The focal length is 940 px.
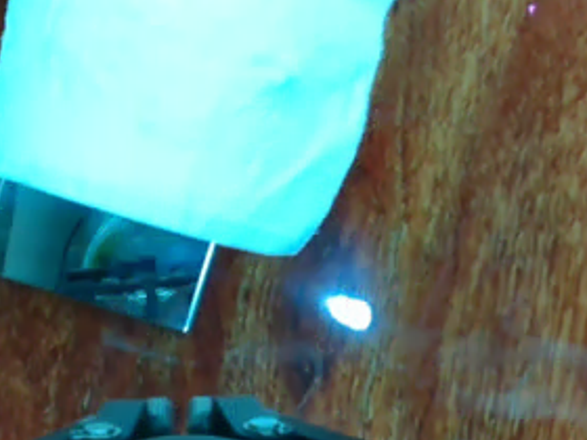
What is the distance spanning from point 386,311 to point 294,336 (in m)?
0.04

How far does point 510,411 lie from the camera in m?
0.45

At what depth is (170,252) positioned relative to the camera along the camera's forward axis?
1.305 feet

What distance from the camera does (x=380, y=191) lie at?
16.74 inches

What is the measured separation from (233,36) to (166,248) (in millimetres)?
134

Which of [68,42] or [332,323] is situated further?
[332,323]

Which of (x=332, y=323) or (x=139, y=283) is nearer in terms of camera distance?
(x=139, y=283)

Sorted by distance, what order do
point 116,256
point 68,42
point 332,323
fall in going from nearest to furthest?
point 68,42, point 116,256, point 332,323

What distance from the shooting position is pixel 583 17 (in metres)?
0.44

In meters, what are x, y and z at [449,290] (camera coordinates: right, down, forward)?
(0.069, 0.031, 0.435)

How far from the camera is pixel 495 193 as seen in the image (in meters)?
0.44

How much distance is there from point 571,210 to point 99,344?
220 millimetres

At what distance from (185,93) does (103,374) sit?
16.4cm

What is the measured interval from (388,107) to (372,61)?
0.338 feet

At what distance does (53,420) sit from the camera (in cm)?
39.8

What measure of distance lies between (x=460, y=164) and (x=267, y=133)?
0.16 metres

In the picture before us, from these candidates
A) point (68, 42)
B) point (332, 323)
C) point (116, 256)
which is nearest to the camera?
point (68, 42)

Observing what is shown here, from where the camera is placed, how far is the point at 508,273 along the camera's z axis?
441 millimetres

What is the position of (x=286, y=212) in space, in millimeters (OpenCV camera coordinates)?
(-2, -2, 307)

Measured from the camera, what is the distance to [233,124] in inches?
11.42

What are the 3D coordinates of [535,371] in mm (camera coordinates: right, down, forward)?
(108, 68, 447)

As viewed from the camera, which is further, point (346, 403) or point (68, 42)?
point (346, 403)

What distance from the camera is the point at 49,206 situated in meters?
0.39
